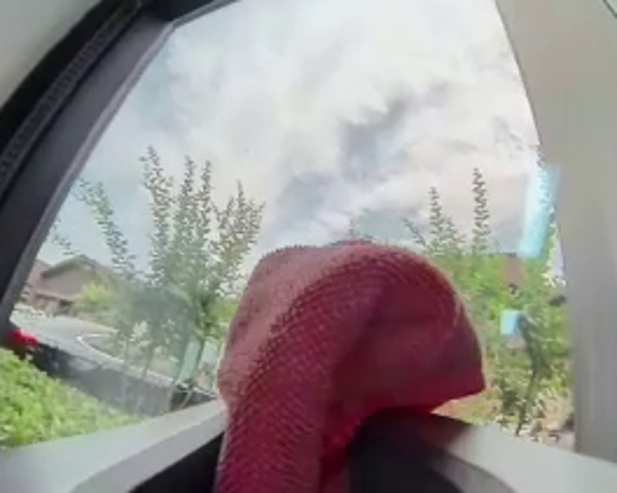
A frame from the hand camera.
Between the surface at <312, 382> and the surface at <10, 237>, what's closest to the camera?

the surface at <312, 382>

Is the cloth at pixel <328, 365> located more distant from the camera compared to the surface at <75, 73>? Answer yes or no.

no

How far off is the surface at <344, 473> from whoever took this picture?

8.4 centimetres

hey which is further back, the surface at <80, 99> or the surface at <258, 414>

the surface at <80, 99>

